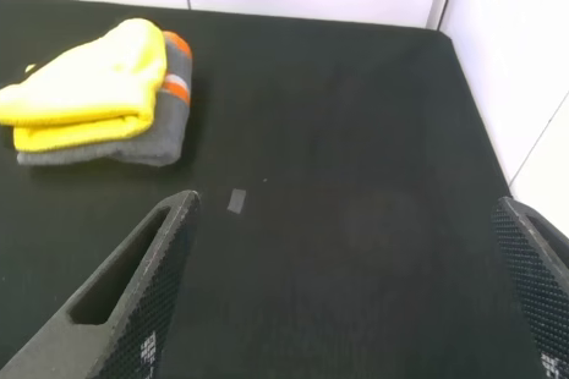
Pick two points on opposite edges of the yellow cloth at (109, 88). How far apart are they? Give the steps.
Actual span ≈ 17.0 cm
Edges: (14, 138), (166, 59)
Span in the image = √((166 − 14)² + (138 − 59)²) = 171 px
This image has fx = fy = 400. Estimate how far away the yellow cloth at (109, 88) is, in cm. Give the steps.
Depth = focal length × actual span ÷ span in the image = 400 × 17.0 ÷ 171 = 39.8 cm
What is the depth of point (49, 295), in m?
0.317
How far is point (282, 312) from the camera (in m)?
0.322
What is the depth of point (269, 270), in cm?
34.6
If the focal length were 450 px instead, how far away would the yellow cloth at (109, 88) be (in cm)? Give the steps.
Depth = focal length × actual span ÷ span in the image = 450 × 17.0 ÷ 171 = 44.7 cm
